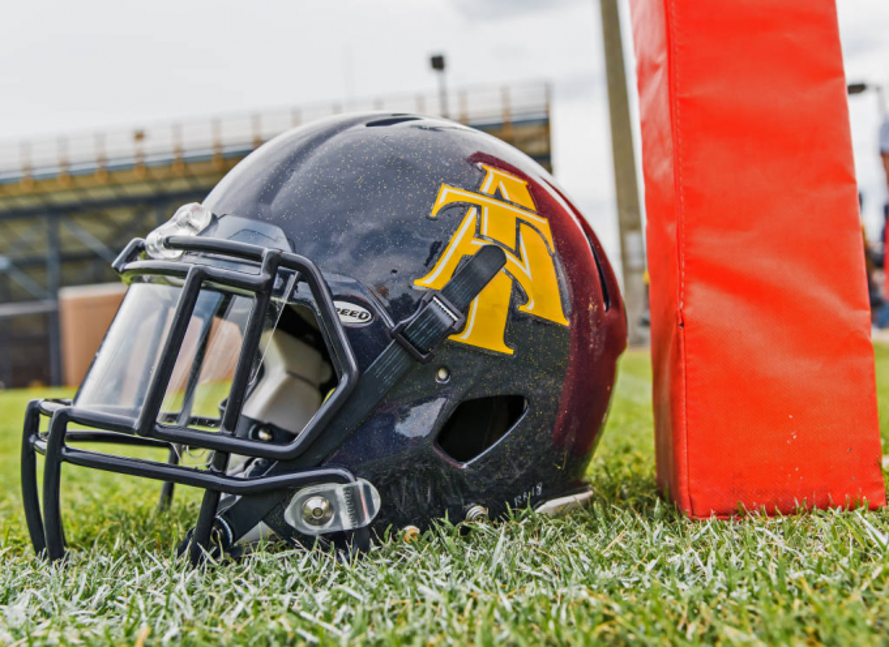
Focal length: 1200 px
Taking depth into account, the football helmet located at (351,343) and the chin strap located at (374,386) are 25 mm apart.
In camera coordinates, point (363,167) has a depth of 650 mm.
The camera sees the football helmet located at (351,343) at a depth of 617 mm.
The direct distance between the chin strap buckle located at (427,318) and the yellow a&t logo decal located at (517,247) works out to 72 mm.
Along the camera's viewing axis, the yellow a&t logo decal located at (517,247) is 652 mm out.
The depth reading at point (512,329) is 649 mm.
